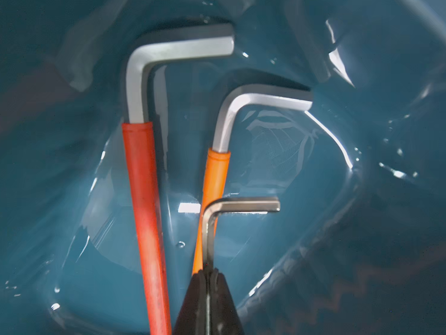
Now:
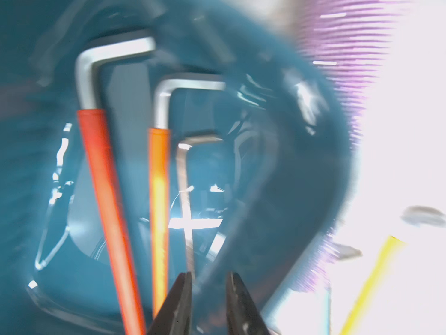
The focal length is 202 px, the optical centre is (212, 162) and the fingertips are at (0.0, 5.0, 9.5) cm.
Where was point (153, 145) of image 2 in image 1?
[210, 173]
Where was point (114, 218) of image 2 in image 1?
[155, 253]
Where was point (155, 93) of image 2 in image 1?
[221, 108]
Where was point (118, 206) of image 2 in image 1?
[158, 236]
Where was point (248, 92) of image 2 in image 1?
[340, 116]
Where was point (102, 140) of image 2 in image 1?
[149, 162]
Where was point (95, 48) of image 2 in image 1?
[155, 45]
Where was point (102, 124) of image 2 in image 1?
[150, 141]
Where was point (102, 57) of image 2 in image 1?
[162, 57]
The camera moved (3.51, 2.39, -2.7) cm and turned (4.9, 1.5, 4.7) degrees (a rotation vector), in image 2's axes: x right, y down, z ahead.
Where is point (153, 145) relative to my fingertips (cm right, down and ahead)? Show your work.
Match in image 1: (210, 173)
Lens distortion: small
With the camera's turn undone = (210, 173) rotated by (-4.9, -1.5, -4.7) degrees = (206, 191)
Disparity in x = 206 − 153 = 53 px
Pixels from centre = 206 − 212 = -6 px
Depth = (focal length × move right − pixels from centre × move ahead) ÷ disparity = (202 × 3.51 − (-6) × (-2.7)) ÷ 53 = (709.02 − 16.2) ÷ 53 = 692.82 ÷ 53 = 13.1 cm
Right of the camera = (x − centre x) × depth ÷ focal length = (153 − 212) × 13.1 ÷ 202 = -3.8 cm
Down from the camera = (y − centre y) × depth ÷ focal length = (145 − 162) × 13.1 ÷ 202 = -1.1 cm
From the fingertips = (right, down, depth) − fingertips = (-3.8, -1.1, 13.1) − (0.0, 5.0, 9.5) = (-3.8, -6.1, 3.6) cm
Would closing now pinch that exact spot? no
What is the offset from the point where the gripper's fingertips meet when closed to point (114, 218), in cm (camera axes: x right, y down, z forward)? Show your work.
Match in image 1: (155, 253)
Lens distortion: small
With the camera's turn undone = (155, 253) rotated by (-4.9, -1.5, -4.7) degrees = (155, 280)
Disparity in y = 280 − 218 = 62 px
Pixels from centre = 280 − 162 = 118 px
Depth = (focal length × move down − pixels from centre × move ahead) ÷ disparity = (202 × 2.39 − 118 × (-2.7)) ÷ 62 = (482.78 − (-318.6)) ÷ 62 = 801.38 ÷ 62 = 12.9 cm
Right of the camera ≈ -6.2 cm
Down from the camera ≈ 3.4 cm
From the fingertips = (right, down, depth) − fingertips = (-6.2, 3.4, 12.9) − (0.0, 5.0, 9.5) = (-6.2, -1.6, 3.4) cm
Would closing now pinch that exact spot? no
